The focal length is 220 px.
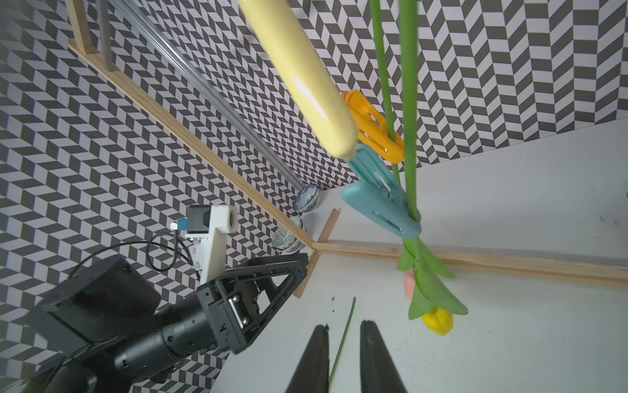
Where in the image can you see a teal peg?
(380,204)

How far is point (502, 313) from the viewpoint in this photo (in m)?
0.307

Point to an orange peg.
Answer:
(374, 133)

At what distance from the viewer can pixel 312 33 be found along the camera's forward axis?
1.506 feet

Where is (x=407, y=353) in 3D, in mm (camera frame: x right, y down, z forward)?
(124, 220, 350)

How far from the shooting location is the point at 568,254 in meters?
0.296

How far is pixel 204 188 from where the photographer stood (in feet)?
2.285

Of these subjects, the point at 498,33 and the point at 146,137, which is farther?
the point at 146,137

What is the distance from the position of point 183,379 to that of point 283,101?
31.17 inches

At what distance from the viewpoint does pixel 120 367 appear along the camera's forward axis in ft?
0.697

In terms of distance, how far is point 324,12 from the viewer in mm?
423

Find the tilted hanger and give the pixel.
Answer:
(299,78)

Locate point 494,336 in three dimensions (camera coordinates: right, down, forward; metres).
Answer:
(0.225, 0.167, 0.298)

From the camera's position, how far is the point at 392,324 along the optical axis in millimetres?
390

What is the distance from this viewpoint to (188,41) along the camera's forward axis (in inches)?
24.03

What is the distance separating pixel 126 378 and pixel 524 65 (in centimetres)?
66.3

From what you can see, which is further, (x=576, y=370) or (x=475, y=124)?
(x=475, y=124)

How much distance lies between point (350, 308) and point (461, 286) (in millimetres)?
215

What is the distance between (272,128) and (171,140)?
0.302 m

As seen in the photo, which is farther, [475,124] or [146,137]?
[146,137]
